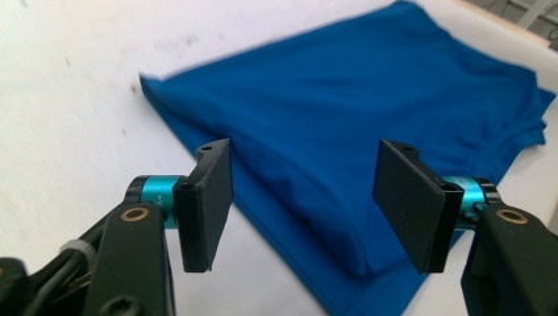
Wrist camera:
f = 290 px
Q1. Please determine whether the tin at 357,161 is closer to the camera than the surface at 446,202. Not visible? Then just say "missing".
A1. missing

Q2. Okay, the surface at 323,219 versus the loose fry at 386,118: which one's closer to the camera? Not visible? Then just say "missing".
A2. missing

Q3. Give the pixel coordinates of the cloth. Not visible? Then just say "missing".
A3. 367,124

